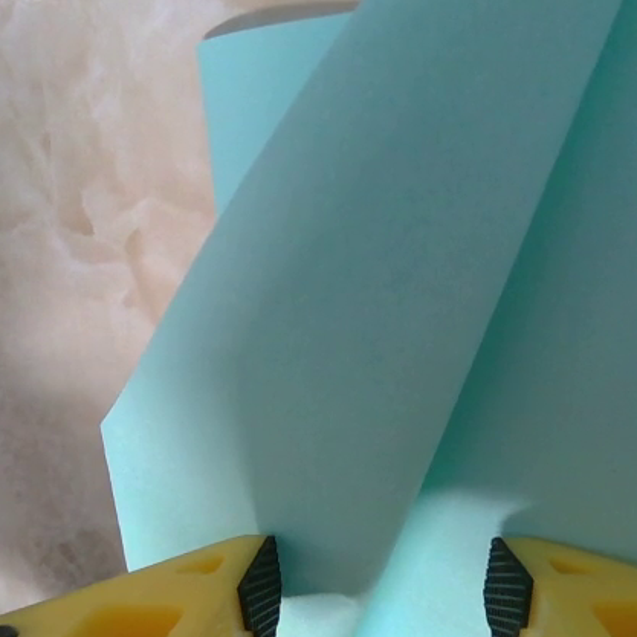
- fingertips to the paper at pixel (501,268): 5.0 centimeters.
